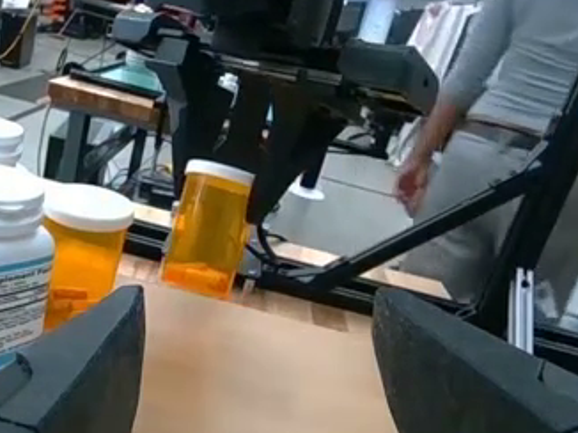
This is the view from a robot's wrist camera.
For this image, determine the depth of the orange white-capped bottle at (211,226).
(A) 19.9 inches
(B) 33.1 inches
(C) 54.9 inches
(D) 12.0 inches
(D)
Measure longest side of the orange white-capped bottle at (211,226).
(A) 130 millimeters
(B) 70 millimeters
(B)
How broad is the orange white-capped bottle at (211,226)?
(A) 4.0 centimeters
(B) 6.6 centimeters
(A)
